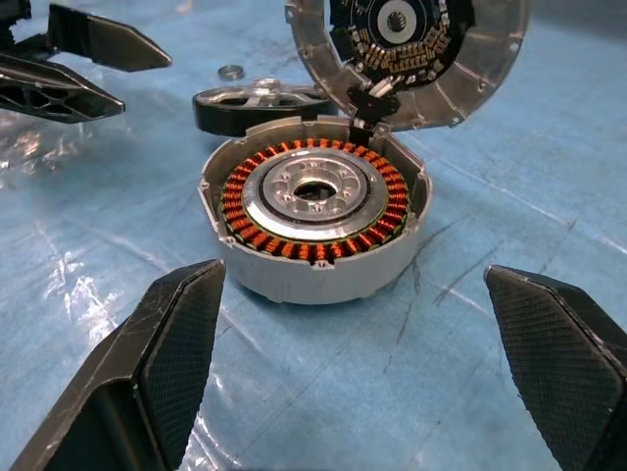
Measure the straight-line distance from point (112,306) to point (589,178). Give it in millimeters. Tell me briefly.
Best guess: 242 mm.

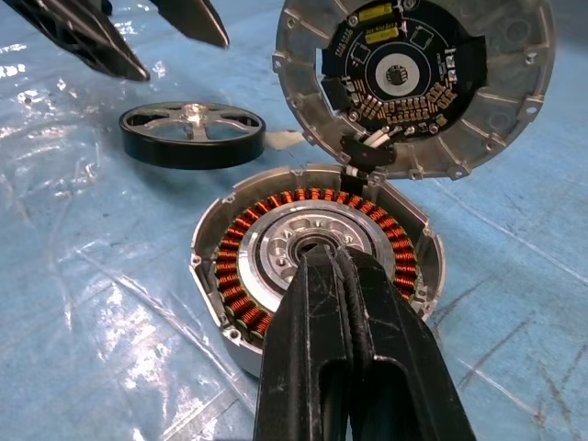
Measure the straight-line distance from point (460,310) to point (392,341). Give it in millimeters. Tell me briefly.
Best guess: 107 mm.

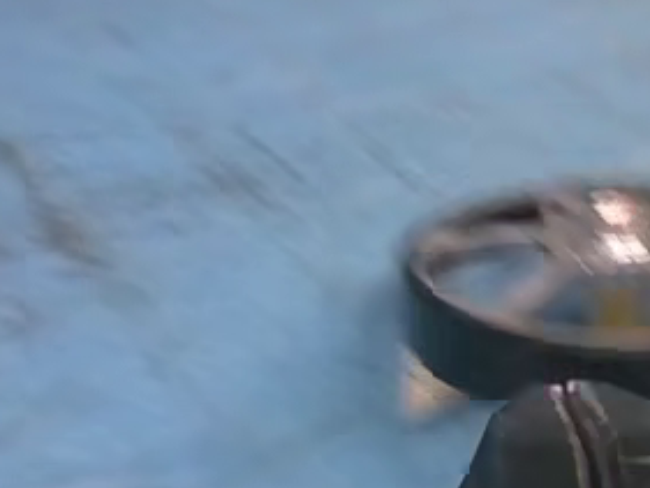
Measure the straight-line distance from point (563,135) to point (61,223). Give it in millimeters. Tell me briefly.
Best guess: 135 mm.

